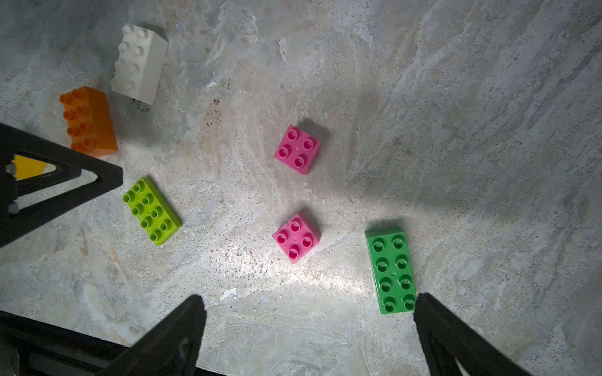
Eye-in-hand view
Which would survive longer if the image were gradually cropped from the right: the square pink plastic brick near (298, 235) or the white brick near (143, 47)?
the white brick
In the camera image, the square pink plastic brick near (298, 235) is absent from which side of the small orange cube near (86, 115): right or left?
left
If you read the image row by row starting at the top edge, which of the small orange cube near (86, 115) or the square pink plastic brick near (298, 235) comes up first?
the small orange cube
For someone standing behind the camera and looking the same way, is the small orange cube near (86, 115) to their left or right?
left
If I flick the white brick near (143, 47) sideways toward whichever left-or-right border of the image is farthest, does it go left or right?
right
